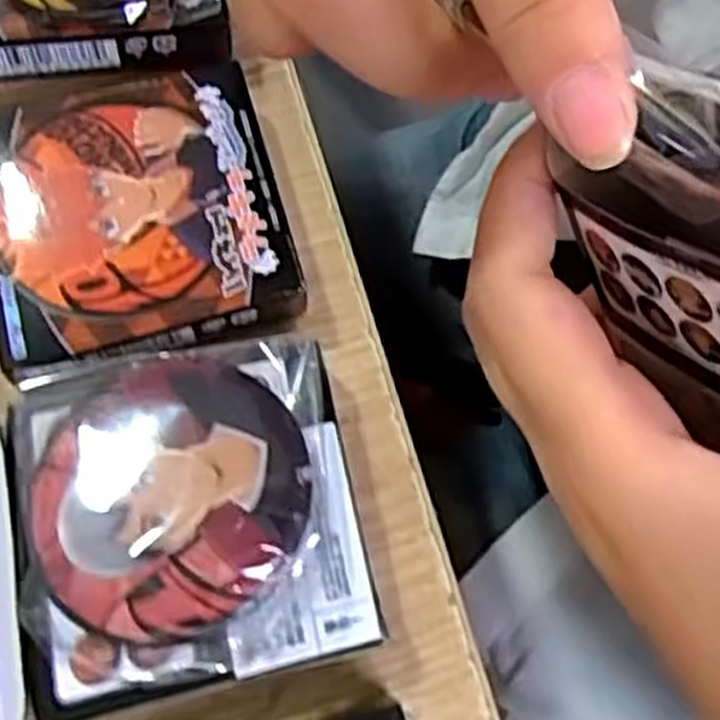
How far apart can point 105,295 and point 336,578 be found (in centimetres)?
8.1

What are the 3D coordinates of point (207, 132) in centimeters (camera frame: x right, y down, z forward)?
(-3.8, -5.8, 22.9)

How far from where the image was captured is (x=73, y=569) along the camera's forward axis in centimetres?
19.4

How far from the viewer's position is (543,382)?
0.166 m

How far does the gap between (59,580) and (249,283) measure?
0.073 m

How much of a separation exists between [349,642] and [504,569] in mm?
186

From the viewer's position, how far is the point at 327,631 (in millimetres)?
205

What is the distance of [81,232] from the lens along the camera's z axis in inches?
8.68

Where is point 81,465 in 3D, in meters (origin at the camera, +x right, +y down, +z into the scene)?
(-0.057, 0.020, 0.202)

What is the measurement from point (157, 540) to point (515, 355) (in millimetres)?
80

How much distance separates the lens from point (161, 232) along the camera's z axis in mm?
222

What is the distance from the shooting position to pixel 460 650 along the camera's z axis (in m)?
0.227

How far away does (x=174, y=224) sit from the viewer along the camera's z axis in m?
0.223

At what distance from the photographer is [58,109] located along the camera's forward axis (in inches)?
8.99

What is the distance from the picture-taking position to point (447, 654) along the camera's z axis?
22.7cm

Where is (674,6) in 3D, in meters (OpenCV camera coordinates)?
(0.104, -0.116, 0.287)

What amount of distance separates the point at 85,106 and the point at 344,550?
12.4cm
